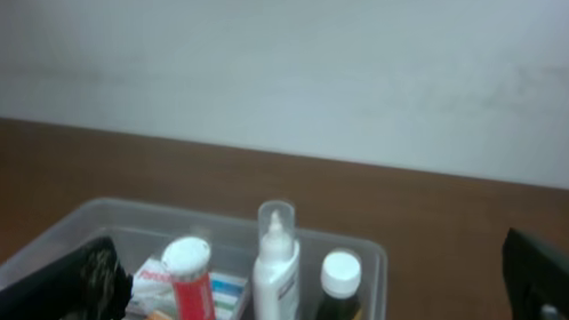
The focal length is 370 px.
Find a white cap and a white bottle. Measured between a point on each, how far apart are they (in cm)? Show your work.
White cap: at (341, 264), depth ≈ 29.0 cm
White bottle: at (278, 261), depth ≈ 30.8 cm
Difference across the image ≈ 5.0 cm
Depth difference = 30.8 − 29.0 = 1.8 cm
Straight-line distance = √(difference across the image² + depth difference²) = √(5.0² + 1.8²) = 5.3 cm
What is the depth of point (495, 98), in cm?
57.6
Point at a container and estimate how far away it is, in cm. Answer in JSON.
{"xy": [143, 225], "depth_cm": 40.7}
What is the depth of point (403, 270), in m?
0.435
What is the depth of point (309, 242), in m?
0.349
